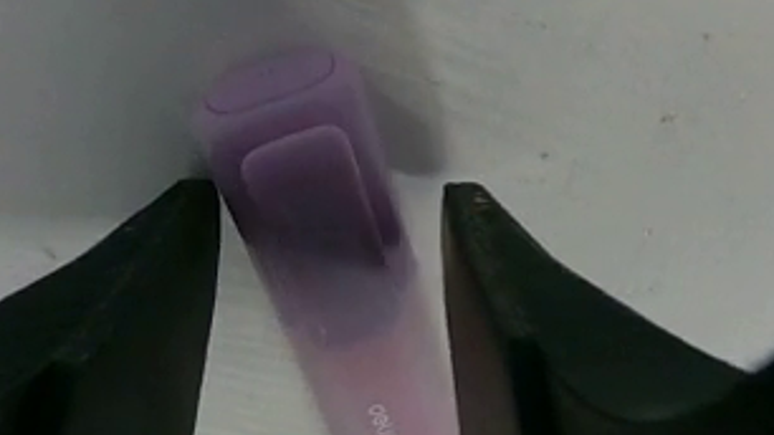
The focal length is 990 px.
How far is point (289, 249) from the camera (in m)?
0.14
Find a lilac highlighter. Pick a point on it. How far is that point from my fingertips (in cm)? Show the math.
Where the fingertips would meet: pixel (327, 194), depth ≈ 14.9 cm
Lilac highlighter: pixel (289, 137), depth ≈ 13.2 cm
Forward = object depth - fingertip depth = 13.2 - 14.9 = -1.7 cm
Right of the fingertips ≈ -0.4 cm
Down from the fingertips ≈ -0.9 cm
Total distance = sqrt(forward^2 + right^2 + down^2) = sqrt((-1.7)^2 + (-0.4)^2 + (-0.9)^2) = 2.0 cm
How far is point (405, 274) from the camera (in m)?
0.15
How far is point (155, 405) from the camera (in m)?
0.10
